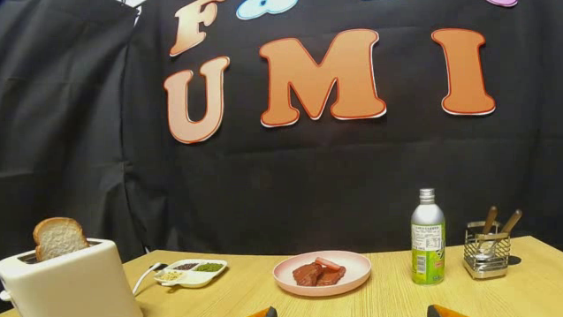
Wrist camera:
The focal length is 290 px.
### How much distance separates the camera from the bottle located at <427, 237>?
As far as I can tell, the bottle located at <427, 237> is 43.4 centimeters from the camera.

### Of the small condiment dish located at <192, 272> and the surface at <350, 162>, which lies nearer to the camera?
For the small condiment dish located at <192, 272> versus the surface at <350, 162>, closer to the camera is the small condiment dish located at <192, 272>.

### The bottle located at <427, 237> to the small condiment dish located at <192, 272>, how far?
From the bottle located at <427, 237> to the small condiment dish located at <192, 272> it is 52.6 centimeters.

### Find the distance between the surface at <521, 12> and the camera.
The surface at <521, 12> lies at roughly 57.4 centimeters from the camera.

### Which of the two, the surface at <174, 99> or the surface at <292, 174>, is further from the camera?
Of the surface at <174, 99> and the surface at <292, 174>, the more remote from the camera is the surface at <174, 99>.

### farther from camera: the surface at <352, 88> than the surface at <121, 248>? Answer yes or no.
No

